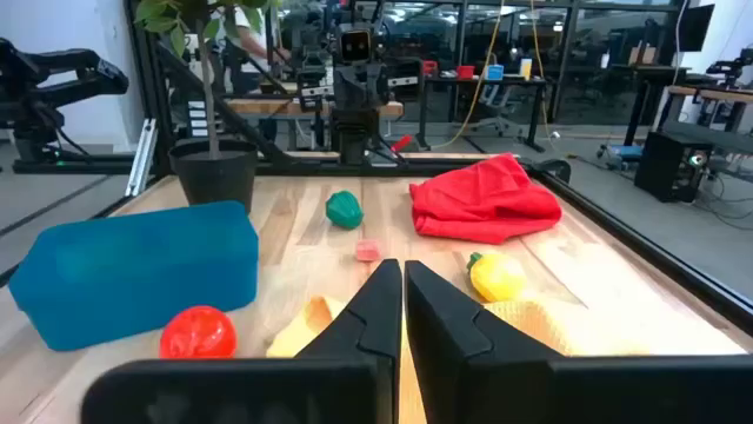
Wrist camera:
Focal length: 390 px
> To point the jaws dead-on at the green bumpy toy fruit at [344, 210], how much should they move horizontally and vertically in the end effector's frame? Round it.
left 0.05 meters; down 0.13 meters
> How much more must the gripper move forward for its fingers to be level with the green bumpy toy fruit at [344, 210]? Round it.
0.39 meters
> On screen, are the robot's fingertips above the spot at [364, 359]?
yes
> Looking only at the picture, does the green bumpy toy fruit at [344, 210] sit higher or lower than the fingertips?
higher
